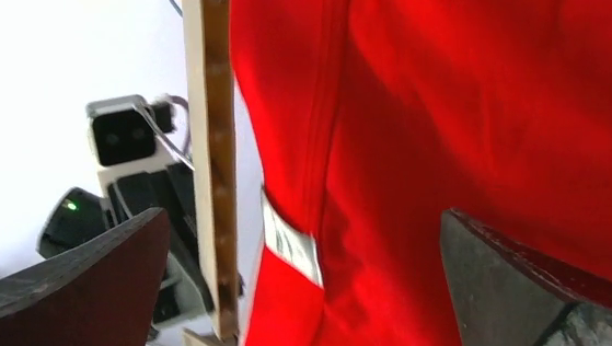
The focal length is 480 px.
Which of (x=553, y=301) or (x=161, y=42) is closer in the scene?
(x=553, y=301)

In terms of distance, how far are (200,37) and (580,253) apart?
140 millimetres

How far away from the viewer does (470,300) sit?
0.399 ft

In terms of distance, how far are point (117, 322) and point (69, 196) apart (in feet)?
0.911

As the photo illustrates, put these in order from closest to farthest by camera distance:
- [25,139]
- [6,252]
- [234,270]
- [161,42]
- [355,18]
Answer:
[355,18]
[234,270]
[161,42]
[25,139]
[6,252]

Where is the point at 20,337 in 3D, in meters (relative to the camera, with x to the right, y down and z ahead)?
(-0.044, 0.025, 0.073)

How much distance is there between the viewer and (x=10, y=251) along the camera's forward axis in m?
0.880

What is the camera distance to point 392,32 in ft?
0.491

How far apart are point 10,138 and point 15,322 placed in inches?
34.78

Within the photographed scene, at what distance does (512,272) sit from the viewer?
9.6 centimetres

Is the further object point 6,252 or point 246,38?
point 6,252

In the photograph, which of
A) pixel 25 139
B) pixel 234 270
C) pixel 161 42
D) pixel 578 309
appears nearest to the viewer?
pixel 578 309

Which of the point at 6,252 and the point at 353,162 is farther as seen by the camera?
the point at 6,252

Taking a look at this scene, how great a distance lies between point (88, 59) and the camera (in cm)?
77.0

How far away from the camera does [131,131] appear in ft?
1.079

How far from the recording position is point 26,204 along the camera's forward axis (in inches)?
33.45

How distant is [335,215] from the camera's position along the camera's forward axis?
0.173m

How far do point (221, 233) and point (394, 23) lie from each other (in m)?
0.118

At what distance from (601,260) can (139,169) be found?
28.9 centimetres

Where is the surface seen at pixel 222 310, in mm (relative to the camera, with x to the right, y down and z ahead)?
(-41, 68, 238)

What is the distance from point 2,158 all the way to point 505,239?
36.29 inches

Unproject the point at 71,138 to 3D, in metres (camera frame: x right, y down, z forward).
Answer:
(-0.403, -0.060, 0.812)

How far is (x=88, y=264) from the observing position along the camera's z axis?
96 millimetres
